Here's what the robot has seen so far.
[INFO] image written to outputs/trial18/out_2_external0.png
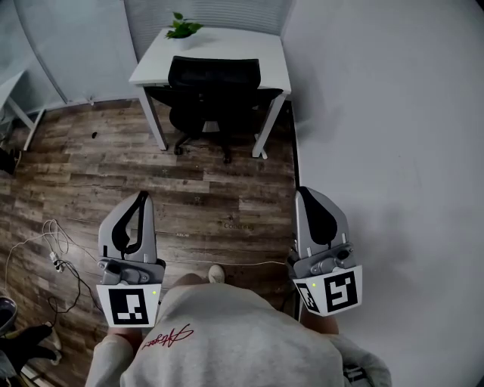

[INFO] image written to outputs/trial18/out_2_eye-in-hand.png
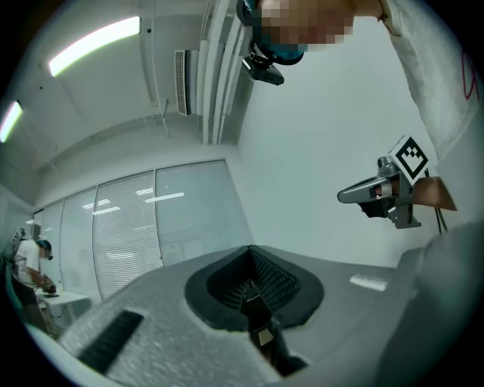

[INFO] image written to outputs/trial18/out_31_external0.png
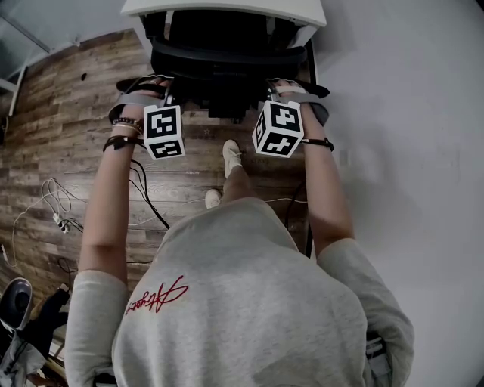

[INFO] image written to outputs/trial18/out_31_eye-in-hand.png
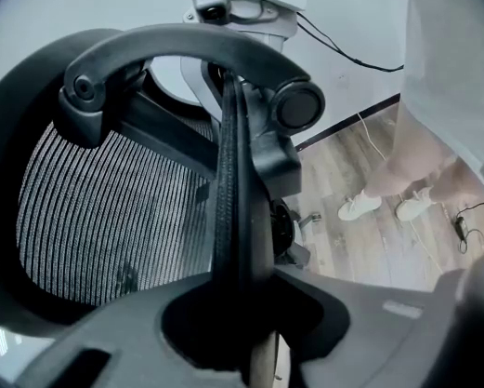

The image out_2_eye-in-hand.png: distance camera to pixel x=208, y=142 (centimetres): 206.8
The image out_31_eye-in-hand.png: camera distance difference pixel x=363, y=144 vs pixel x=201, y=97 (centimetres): 72.2
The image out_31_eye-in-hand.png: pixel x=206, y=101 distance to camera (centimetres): 14.5
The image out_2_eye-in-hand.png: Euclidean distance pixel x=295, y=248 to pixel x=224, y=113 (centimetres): 214.8
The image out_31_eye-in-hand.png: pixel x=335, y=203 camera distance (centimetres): 90.3
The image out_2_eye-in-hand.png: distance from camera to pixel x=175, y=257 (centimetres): 116.4
